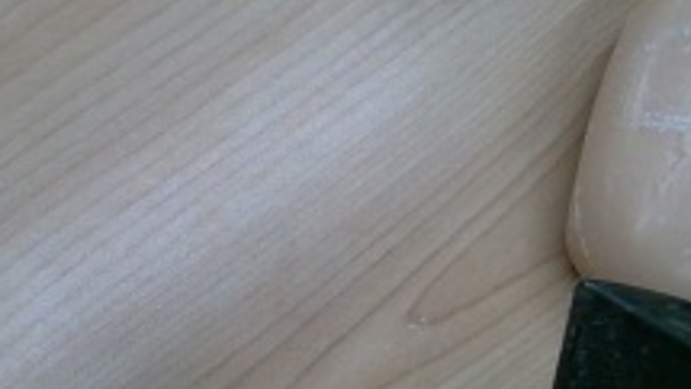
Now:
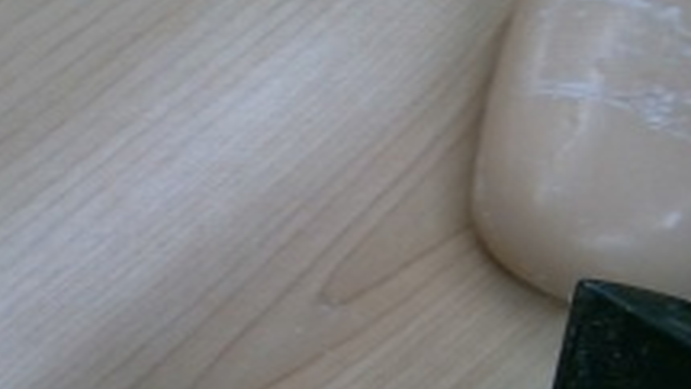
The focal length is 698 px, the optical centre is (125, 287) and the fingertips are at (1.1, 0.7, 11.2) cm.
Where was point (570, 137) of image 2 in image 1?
[674, 170]
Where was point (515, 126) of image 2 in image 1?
[617, 157]
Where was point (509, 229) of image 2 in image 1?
[606, 258]
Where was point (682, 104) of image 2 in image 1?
out of view
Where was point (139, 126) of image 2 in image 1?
[236, 141]
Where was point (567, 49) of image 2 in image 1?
[673, 83]
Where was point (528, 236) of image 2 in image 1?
[627, 265]
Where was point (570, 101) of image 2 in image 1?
[676, 134]
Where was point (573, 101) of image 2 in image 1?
[679, 134]
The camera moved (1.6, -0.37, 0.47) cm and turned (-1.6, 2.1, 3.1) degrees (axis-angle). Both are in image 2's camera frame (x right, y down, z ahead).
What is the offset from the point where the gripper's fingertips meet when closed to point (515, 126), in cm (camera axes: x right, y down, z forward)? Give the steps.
In image 1: (617, 157)
Lens distortion: small
With the camera's turn undone = (617, 157) rotated by (1.6, -2.1, -3.1) degrees = (574, 115)
Disparity in x = 574 - 515 = 59 px
Pixels from centre = 574 - 125 = 449 px
Depth = (focal length * move right - pixels from centre * move ahead) / disparity = (698 * 1.6 - 449 * 0.47) / 59 = (1116.8 - 211.03) / 59 = 905.77 / 59 = 15.4 cm
Right of the camera = (x - centre x) * depth / focal length = (515 - 125) * 15.4 / 698 = 8.6 cm
Down from the camera = (y - centre y) * depth / focal length = (126 - 287) * 15.4 / 698 = -3.6 cm
Offset = (right, down, depth) - fingertips = (8.6, -3.6, 15.4) - (1.1, 0.7, 11.2) = (7.5, -4.3, 4.2) cm
If I closed now, would that point be between the fingertips? no
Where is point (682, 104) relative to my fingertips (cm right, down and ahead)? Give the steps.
In image 1: out of view, so can't triangulate
Estimated depth: about 13.8 cm
Right of the camera: about 11.2 cm
Down from the camera: about -3.7 cm
Offset = (right, down, depth) - fingertips = (11.2, -3.7, 13.8) - (1.1, 0.7, 11.2) = (10.1, -4.4, 2.6) cm
If I closed now, would that point be between the fingertips? no
